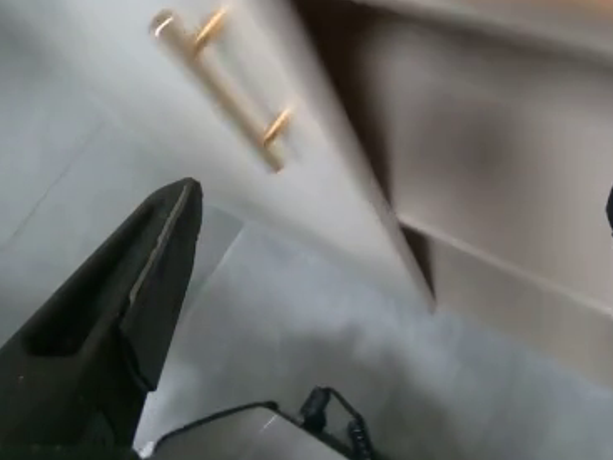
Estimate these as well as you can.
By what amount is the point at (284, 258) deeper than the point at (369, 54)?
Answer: 409 mm
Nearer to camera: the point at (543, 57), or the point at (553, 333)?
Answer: the point at (543, 57)
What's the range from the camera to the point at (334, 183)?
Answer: 468 mm
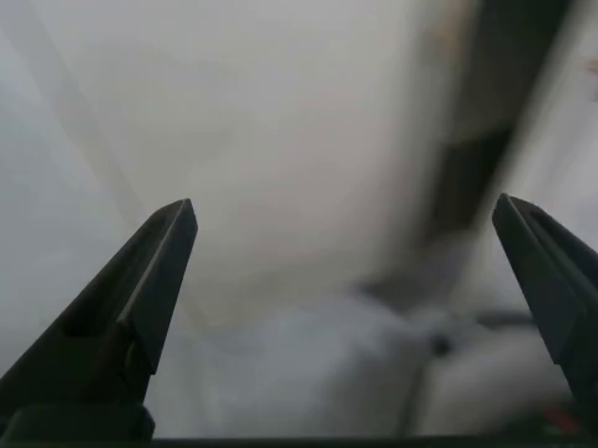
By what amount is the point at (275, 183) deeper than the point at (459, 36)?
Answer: 77 mm
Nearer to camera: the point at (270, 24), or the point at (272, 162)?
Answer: the point at (270, 24)
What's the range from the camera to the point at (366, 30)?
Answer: 372 mm
